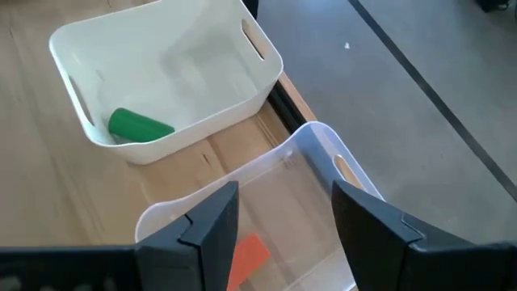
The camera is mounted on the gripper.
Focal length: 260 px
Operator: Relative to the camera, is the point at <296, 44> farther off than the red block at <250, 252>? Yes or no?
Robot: Yes
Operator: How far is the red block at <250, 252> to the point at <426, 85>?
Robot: That's roughly 66.5 inches.
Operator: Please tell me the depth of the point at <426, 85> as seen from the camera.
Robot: Around 61.2 inches.
